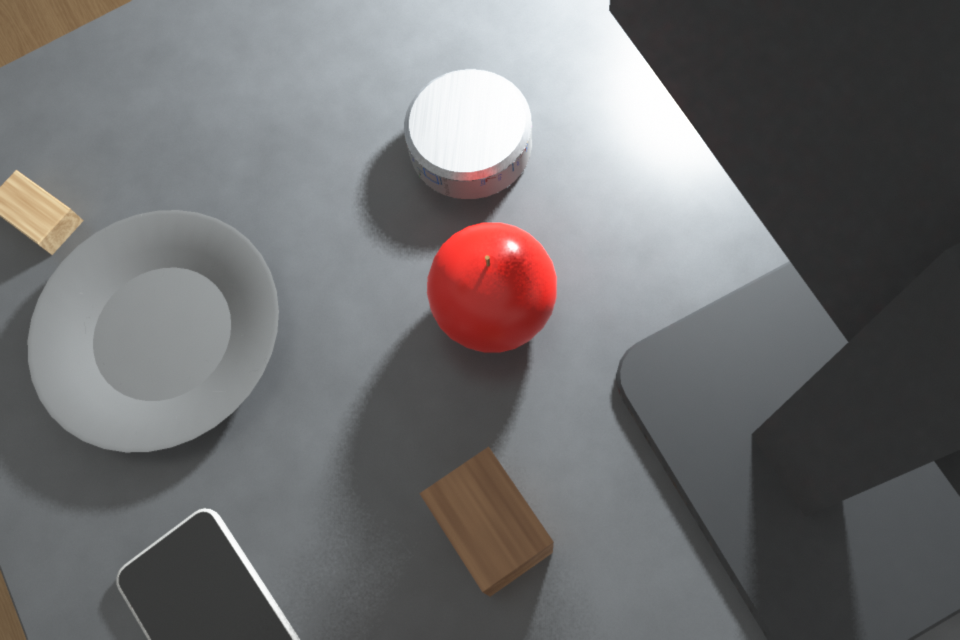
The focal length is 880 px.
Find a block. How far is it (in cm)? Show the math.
Position in the image: (488, 522)
Edge pixels: (453, 471), (522, 573)
Size in the image = √((522 - 453)² + (573 - 471)²) = 123 px
True size ≈ 6.5 cm
Depth = focal length · true size / size in the image = 880 · 6.5 / 123 = 46.5 cm
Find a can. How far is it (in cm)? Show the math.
Position in the image: (468, 134)
Edge pixels: (464, 70), (472, 199)
Size in the image = √((472 - 464)² + (199 - 70)²) = 129 px
True size ≈ 8.8 cm
Depth = focal length · true size / size in the image = 880 · 8.8 / 129 = 60.0 cm
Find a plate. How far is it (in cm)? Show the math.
Position in the image: (153, 331)
Edge pixels: (60, 424), (246, 238)
Size in the image = √((246 - 60)² + (424 - 238)²) = 263 px
True size ≈ 16.4 cm
Depth = focal length · true size / size in the image = 880 · 16.4 / 263 = 54.9 cm
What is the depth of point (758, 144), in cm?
40.4
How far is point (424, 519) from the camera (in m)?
0.532
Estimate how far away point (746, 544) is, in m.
0.504
